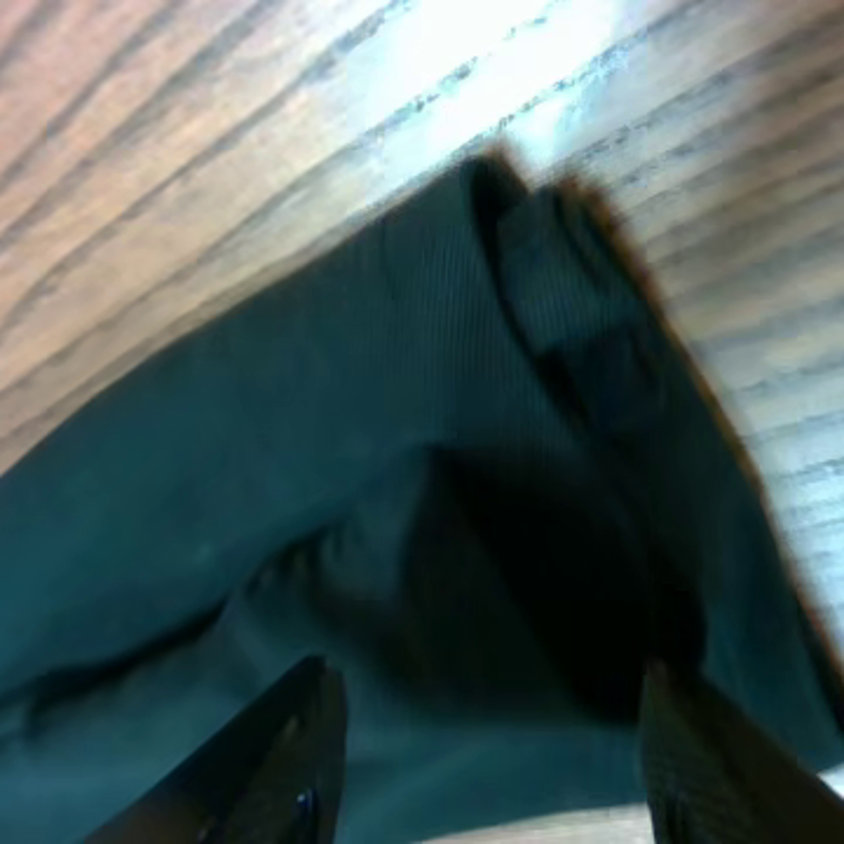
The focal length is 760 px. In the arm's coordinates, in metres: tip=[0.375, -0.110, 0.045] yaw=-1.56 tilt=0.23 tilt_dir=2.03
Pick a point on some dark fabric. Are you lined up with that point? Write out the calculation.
Dark fabric: at (406, 481)
Where the gripper would land: (544, 489)
Gap right in the picture: about -0.025 m
Gap up in the picture: about -0.003 m
Picture right, in the arm's axes = (cos(yaw), sin(yaw)) = (cos(-1.56), sin(-1.56)) = (0.011, -1.000)
Picture up, in the arm's axes = (-sin(yaw), cos(yaw)) = (1.000, 0.011)
Move = gap right * picture right + gap up * picture up = -0.025 * (0.011, -1.000) + (-0.003) * (1.000, 0.011) = (-0.003, 0.025) m
New position = tip + move = (0.375, -0.110) + (-0.003, 0.025) = (0.372, -0.085) m
Distance to move = sqrt((-0.003)^2 + 0.025^2) = 0.025 m
Lined up (within 0.02 m)? 0.025 >= 0.02, so no
